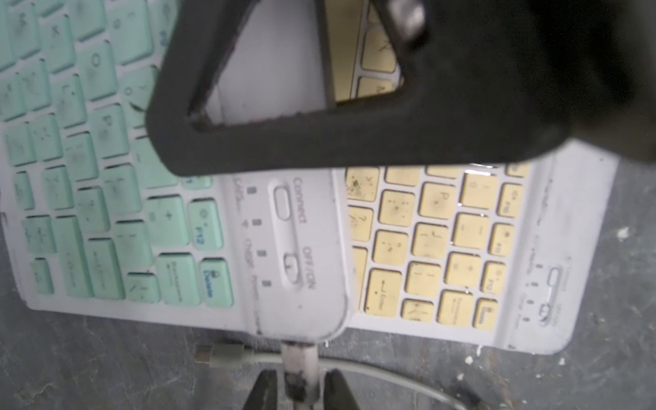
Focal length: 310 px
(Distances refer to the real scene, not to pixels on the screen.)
The spot at column 85, row 403 lies at a distance from the spot at column 139, row 2 of about 18 cm.
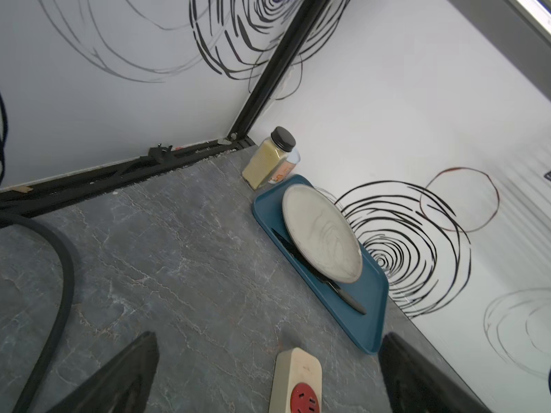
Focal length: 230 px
The spot at column 496, row 344 lies at a distance from the spot at column 326, row 187 of about 47 cm.
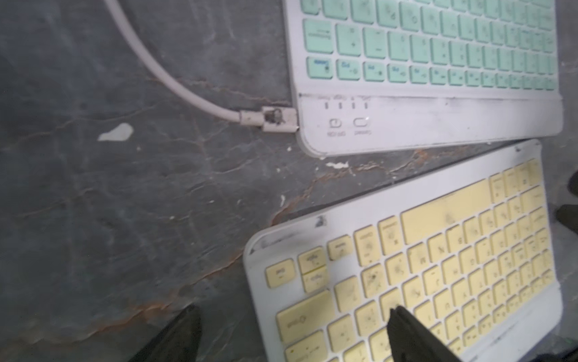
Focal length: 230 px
The spot at column 431, row 302 lies at a distance from the spot at column 269, row 278 of about 11 cm.
